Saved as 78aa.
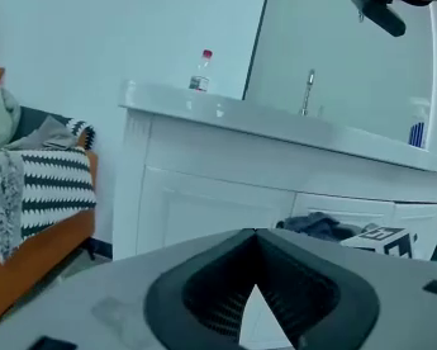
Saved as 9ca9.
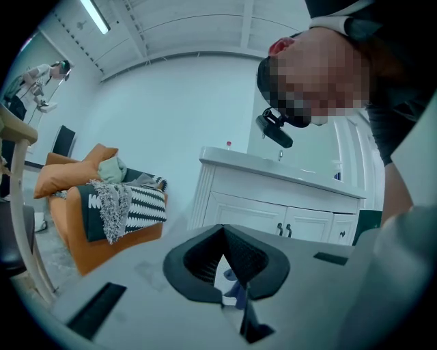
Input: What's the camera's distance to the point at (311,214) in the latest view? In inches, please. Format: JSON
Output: {"result_in": 12.9}
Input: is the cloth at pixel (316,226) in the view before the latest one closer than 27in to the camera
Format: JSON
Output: {"result": true}
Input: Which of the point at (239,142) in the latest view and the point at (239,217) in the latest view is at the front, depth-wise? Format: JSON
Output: {"result": "point at (239,217) in the latest view"}
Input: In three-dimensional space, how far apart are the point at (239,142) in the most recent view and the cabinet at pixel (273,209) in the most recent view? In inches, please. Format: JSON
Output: {"result_in": 25.5}
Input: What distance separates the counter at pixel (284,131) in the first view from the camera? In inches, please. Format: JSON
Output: {"result_in": 11.4}
